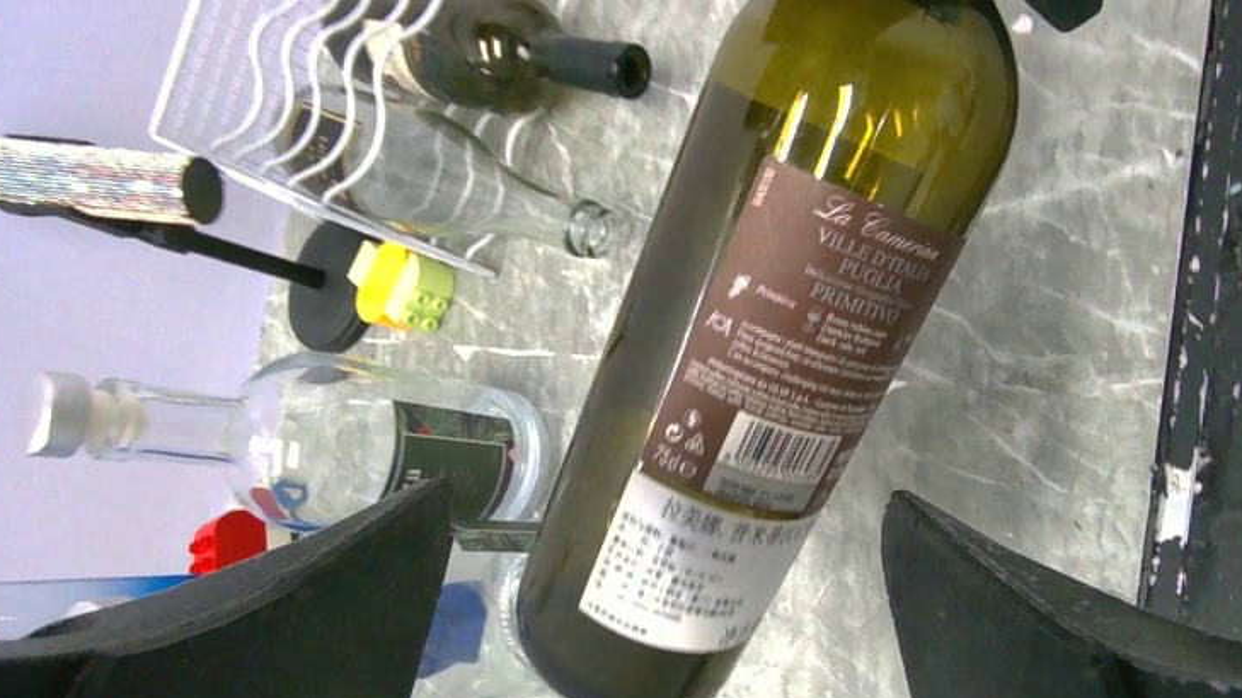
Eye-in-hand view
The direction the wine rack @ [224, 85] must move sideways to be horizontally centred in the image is right.
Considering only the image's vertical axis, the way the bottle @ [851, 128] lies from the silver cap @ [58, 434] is up.
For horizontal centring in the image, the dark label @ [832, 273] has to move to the left.
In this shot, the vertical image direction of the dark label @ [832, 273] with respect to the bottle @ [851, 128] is down.
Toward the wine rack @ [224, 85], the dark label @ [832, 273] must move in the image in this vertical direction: up.
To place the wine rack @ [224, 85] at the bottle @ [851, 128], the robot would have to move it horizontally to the right in the image.
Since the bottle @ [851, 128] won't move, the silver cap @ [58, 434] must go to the right in the image to meet it.
